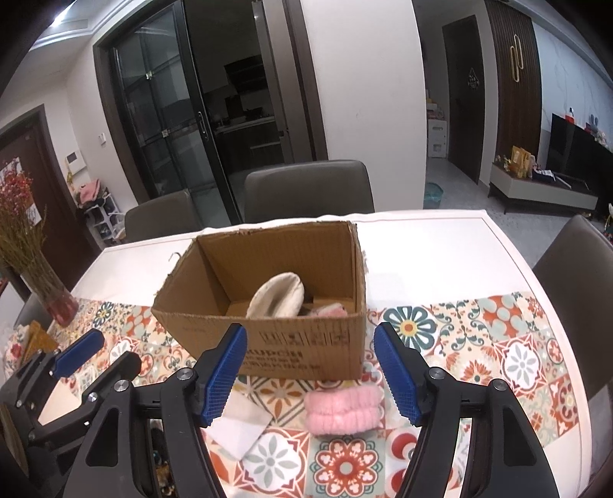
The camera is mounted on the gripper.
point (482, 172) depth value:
1976 millimetres
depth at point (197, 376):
74 millimetres
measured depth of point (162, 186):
1588 millimetres
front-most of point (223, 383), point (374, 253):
point (223, 383)
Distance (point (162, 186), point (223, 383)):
2027 millimetres
